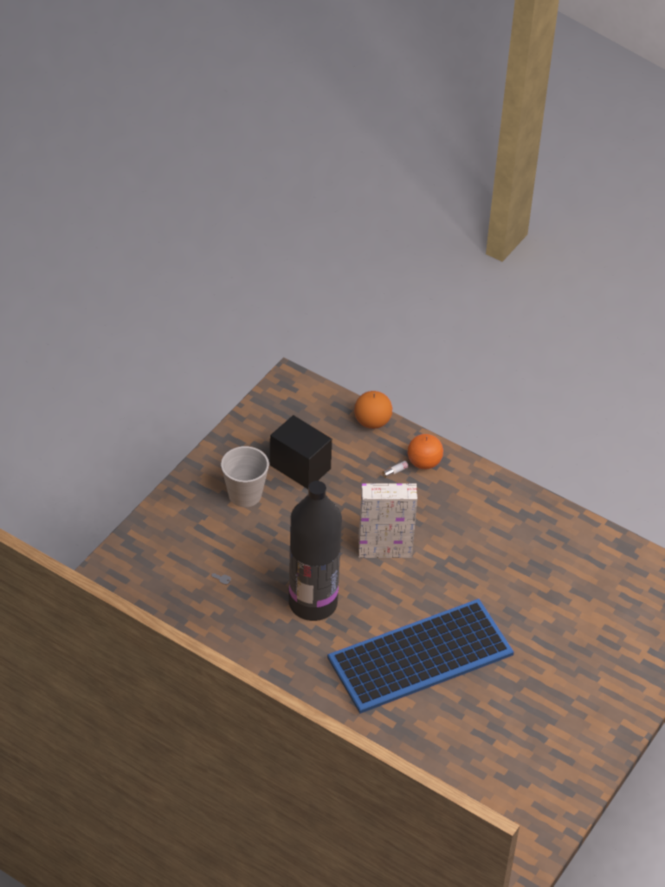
Where along the depth axis is the cup at [245, 475], counting from the camera (metres)? Digits only.
Answer: 3.81
Does the box at [387, 521] sit beyond the 6 m mark from the camera?
Answer: no
Camera-to-battery at [395, 469] range (metres)? Digits only.
Answer: 3.84
Quick one: depth of the point at [270, 436] (metres)? Digits only.
Answer: 3.80
what depth is the point at [438, 430] at
Answer in metres. Digits only.
Answer: 4.79
What is the distance between the keyboard at [419, 656] and the battery at [395, 469], measured point to point (metres)? Digits only.
Answer: 0.44
distance from camera to the keyboard at [419, 656] (metres)? Digits only.
Answer: 3.55
